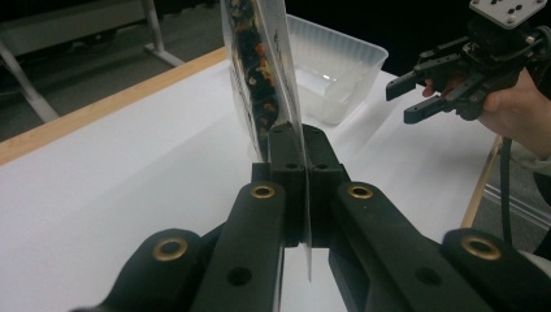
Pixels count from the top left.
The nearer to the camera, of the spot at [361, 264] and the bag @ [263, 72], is the spot at [361, 264].
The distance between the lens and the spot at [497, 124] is 35.9 centimetres.
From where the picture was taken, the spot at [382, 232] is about 6.2 centimetres away.
